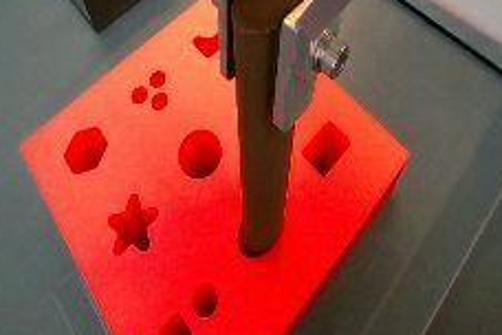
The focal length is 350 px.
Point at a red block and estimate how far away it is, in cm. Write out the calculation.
Pixel: (150, 221)
Edges: (58, 116), (311, 301)
Size in pixels = √((311 − 58)² + (301 − 116)²) = 313 px
Physical size ≈ 23.6 cm
Depth = focal length × physical size ÷ size in pixels = 350 × 23.6 ÷ 313 = 26.4 cm
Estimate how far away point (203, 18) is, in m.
0.340
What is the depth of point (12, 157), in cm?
34.3
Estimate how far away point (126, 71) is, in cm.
31.5
